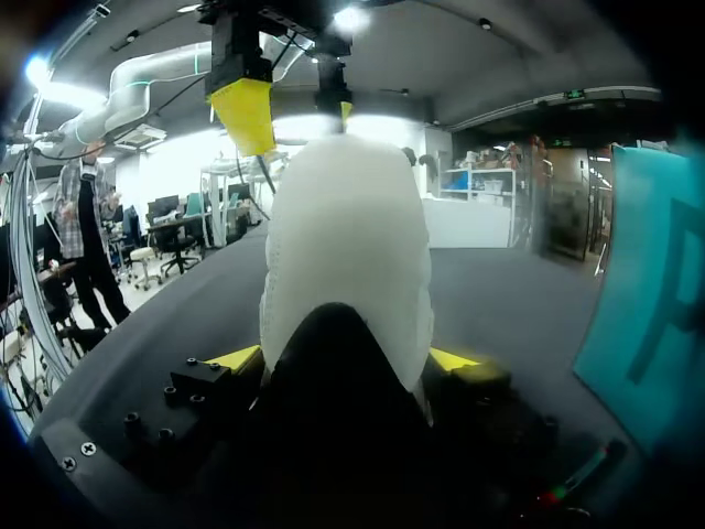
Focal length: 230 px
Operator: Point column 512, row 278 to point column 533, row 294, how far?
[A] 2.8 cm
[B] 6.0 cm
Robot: B
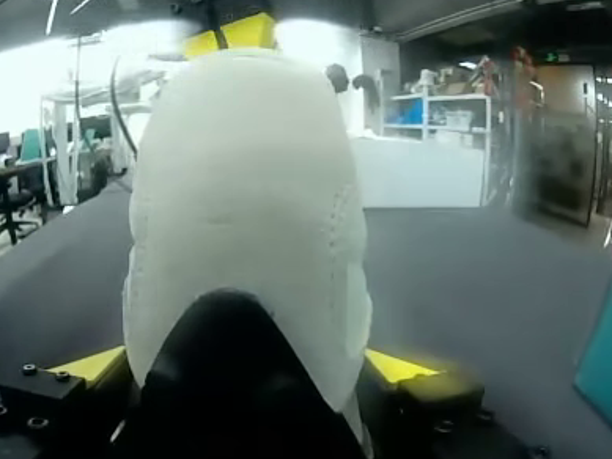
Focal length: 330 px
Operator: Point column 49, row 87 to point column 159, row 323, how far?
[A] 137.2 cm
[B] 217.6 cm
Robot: B
